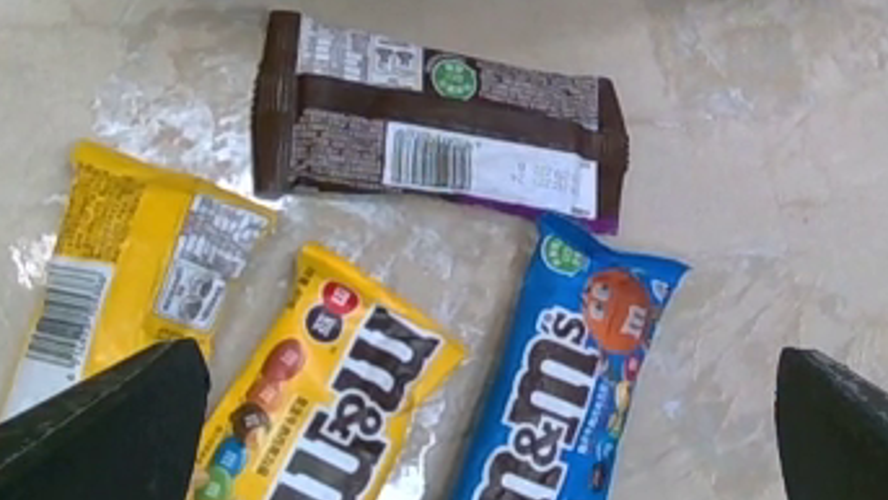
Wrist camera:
Question: How far are the pincers' tips from the brown packet seen at (436, 123)? Answer in centimetres. Tell me briefly.
Answer: 21.1 centimeters, roughly.

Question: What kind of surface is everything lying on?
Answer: They are on a shiny, mottled beige surface that looks like stone or tile.

Question: Say whether the blue packet seen at (557, 402) is less than 10 centimeters from the pincer tips. Return a boolean.
Answer: False

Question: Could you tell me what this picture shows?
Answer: Four candy packets, two yellow, one blue and one dark brown, lie on a pale surface, with dark gripper fingers at the lower left and right edges.

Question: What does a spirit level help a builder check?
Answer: Whether a surface is level or plumb

